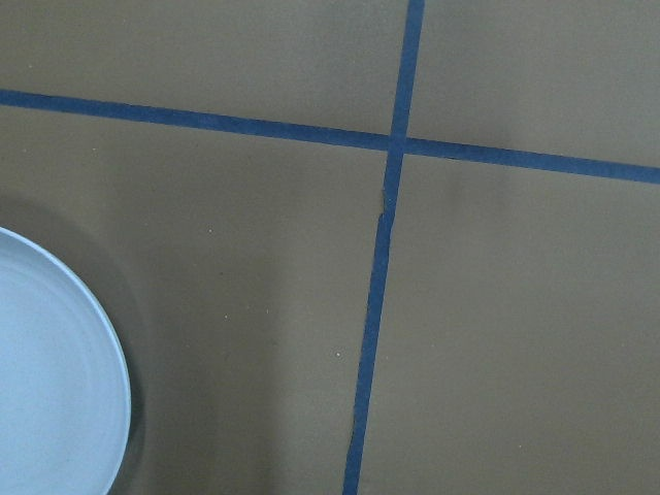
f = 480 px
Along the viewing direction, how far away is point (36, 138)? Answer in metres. About 0.306 meters.
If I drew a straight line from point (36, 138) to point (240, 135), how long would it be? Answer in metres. About 0.132 meters.
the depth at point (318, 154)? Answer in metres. About 0.306 meters.
